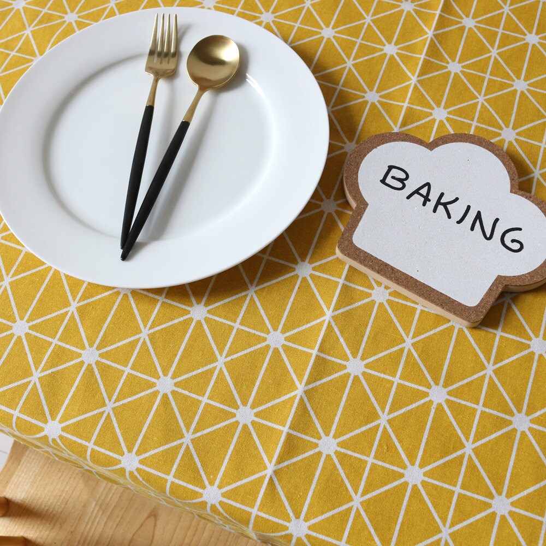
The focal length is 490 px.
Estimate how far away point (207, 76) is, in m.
0.605
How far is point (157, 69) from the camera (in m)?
0.611
